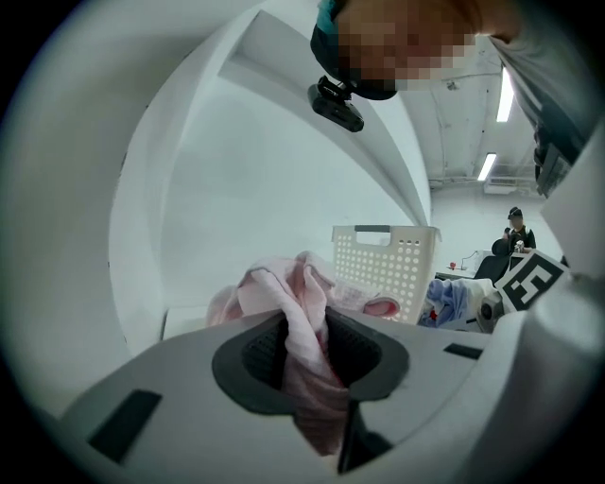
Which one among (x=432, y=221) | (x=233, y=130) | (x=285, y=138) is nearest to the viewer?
(x=233, y=130)

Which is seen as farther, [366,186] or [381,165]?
[381,165]

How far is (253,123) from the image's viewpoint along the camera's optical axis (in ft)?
0.951

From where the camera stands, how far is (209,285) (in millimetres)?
263

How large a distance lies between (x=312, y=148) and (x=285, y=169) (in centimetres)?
14.7

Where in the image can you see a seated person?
(514,232)

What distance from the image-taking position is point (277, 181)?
35.4cm

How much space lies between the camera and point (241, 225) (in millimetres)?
304

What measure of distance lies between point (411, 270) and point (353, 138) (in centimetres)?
65.6

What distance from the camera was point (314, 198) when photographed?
0.444 m

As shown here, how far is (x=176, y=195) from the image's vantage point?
211 millimetres

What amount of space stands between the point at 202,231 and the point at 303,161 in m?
0.340

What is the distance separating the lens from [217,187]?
263 millimetres

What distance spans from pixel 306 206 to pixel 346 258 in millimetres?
198

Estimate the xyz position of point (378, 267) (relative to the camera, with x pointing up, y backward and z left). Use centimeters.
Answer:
(-5.5, -26.8, -15.1)

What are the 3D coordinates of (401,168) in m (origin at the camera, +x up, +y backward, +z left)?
(0.479, -0.777, -0.643)

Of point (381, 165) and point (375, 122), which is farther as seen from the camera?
point (381, 165)

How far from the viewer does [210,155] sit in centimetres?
24.2
